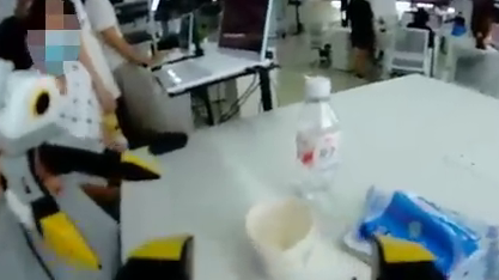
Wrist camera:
Query: Looking at this photo, what's the depth of the computer monitor at (247,1)?
(1) 108.5 inches (2) 12.2 inches (3) 52.4 inches (4) 25.3 inches
Result: (4) 25.3 inches
Query: Looking at this photo, what's the depth of the bottle at (318,135)?
(1) 1.9 inches (2) 12.3 inches (3) 6.6 inches (4) 3.5 inches
Result: (2) 12.3 inches
Query: Looking at this photo, what's the depth of the cup at (281,229)?
(1) 16.7 inches (2) 10.4 inches
Result: (2) 10.4 inches
Query: the bottle at (318,135) how wide
(1) 1.0 inches (2) 4.6 inches (3) 2.2 inches
Result: (3) 2.2 inches
